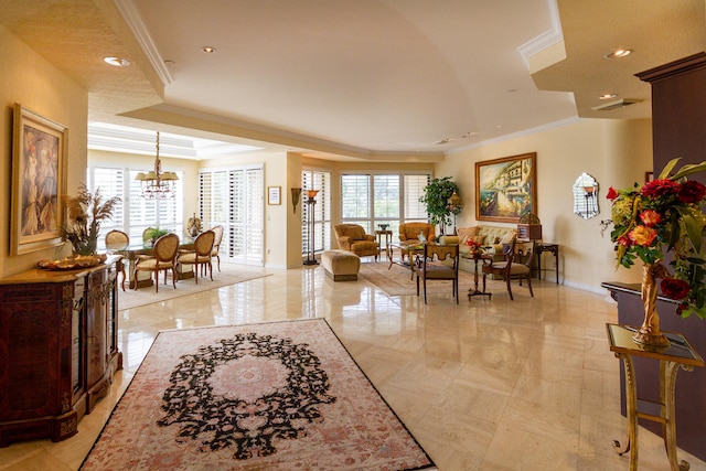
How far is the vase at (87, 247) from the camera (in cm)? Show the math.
Edge pixels: (73, 245), (97, 245)
Physical size ≈ 19.2 cm
Size in the image = 97 - 73 = 24 px
Focal length ≈ 380 px
Depth = focal length · physical size / size in the image = 380 · 19.2 / 24 = 304.0 cm
